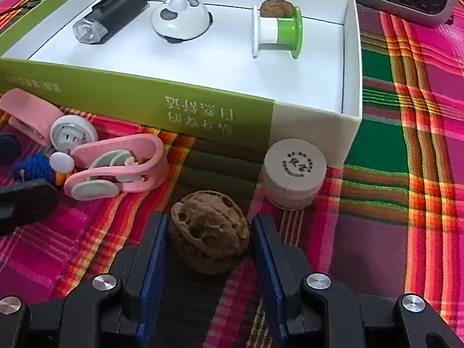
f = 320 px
Using a camera frame where z increases straight out from the lens, is the z value of the walnut-like ball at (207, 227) larger than that of the white round gadget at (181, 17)?
A) yes
B) no
B
If a scanner read this picture from top to bottom, which of the walnut-like ball or the white round gadget would get scanned first?
A) the white round gadget
B) the walnut-like ball
A
Would a student be correct in claiming the camera is closer to the white round gadget than to the walnut-like ball?
A) no
B) yes
A
